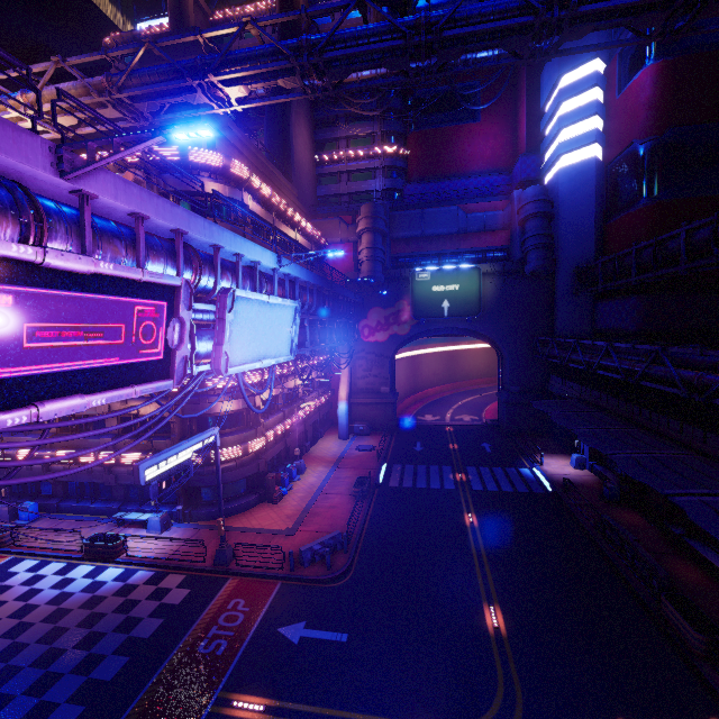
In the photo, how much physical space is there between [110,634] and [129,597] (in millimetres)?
2178

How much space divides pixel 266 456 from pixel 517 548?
17.5 meters

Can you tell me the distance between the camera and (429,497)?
25.9 metres

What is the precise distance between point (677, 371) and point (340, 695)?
63.3 ft

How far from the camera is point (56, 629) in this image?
15.2 m

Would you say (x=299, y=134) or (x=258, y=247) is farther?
(x=299, y=134)

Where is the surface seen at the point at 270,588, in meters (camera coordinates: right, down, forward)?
(-4.29, 10.97, 17.25)

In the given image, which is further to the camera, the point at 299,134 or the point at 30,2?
the point at 30,2

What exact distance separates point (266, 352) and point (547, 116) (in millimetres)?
42466

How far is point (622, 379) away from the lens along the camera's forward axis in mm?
20719

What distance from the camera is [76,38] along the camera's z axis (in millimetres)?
69312

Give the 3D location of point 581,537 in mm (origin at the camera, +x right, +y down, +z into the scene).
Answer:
(12575, 10092, 20375)

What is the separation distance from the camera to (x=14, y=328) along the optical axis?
6102 millimetres

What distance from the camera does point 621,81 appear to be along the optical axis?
31.0 meters

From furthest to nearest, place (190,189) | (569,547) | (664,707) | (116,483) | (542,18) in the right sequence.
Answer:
(116,483) → (190,189) → (569,547) → (542,18) → (664,707)

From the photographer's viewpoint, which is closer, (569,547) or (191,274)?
(191,274)

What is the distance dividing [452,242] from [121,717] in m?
43.1

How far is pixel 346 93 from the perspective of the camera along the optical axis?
4681 cm

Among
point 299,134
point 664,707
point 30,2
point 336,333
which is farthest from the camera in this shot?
point 30,2

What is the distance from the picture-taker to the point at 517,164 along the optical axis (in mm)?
43688

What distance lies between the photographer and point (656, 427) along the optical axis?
2030 cm

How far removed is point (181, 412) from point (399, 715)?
1856cm

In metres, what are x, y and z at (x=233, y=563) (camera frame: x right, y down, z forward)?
(-6.65, 10.72, 18.91)
